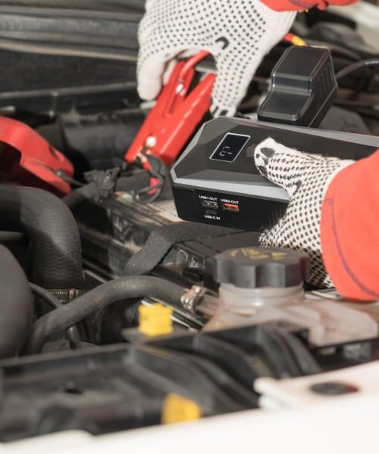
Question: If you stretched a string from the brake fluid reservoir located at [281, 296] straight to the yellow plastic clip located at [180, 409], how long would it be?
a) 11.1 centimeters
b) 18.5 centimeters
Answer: b) 18.5 centimeters

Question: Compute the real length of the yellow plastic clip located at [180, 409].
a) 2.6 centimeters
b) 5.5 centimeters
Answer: a) 2.6 centimeters

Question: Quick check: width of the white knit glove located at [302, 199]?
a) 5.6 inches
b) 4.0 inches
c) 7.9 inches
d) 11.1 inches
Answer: b) 4.0 inches

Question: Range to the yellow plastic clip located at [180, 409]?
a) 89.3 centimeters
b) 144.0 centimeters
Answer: a) 89.3 centimeters

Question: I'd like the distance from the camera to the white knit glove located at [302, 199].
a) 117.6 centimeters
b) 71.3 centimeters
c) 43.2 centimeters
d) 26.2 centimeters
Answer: a) 117.6 centimeters

